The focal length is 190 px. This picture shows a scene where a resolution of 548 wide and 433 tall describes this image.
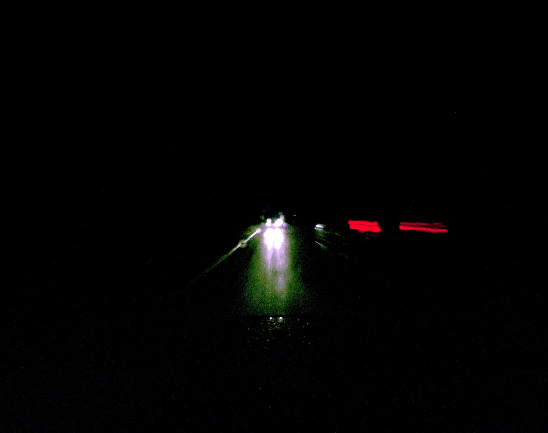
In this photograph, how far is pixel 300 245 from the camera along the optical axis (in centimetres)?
1105

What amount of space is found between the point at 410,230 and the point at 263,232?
708 inches

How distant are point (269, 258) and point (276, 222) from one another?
23.9 meters

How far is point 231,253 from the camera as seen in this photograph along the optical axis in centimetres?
893

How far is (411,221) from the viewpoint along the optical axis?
4.02m

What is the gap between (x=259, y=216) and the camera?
252 feet

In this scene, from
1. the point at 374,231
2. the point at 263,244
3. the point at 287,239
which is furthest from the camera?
the point at 287,239

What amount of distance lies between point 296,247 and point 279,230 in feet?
49.9

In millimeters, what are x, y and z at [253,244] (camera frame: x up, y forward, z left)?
(-1628, 12349, 1392)

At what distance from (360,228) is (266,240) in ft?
30.0

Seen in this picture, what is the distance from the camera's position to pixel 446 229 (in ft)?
13.4

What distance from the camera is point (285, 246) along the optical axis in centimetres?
1098

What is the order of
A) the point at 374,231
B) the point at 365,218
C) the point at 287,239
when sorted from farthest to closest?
1. the point at 287,239
2. the point at 365,218
3. the point at 374,231

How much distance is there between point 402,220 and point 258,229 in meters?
20.8

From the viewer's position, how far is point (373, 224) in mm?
4852

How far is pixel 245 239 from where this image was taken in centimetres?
1360

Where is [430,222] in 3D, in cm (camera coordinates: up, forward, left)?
(-9, 408, -330)

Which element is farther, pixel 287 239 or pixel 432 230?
pixel 287 239

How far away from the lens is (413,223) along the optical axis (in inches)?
158

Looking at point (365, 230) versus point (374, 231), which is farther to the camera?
point (365, 230)

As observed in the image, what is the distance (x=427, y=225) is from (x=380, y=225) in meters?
0.87

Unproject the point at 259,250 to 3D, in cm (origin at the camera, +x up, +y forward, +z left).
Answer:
(-166, 1003, 79)
